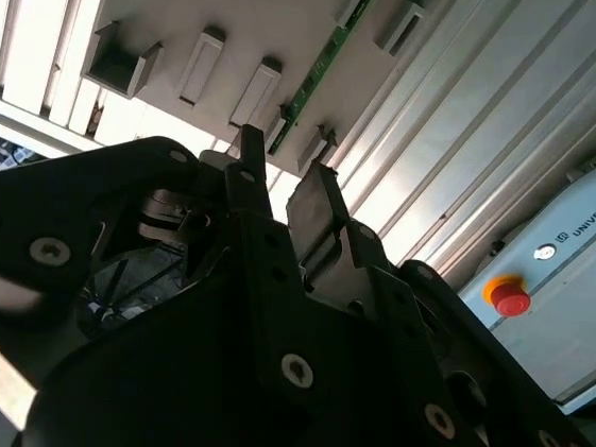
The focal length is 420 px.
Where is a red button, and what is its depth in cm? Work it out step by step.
Location: (509, 298)
Endpoints: (498, 287), (522, 313)
Apparent span = sqrt((522 - 498)^2 + (313 - 287)^2) = 35 px
Real span ≈ 3.0 cm
Depth = focal length * real span / apparent span = 420 * 3.0 / 35 = 36.0 cm
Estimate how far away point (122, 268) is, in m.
1.350
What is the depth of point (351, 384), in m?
0.075
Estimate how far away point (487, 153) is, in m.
0.351
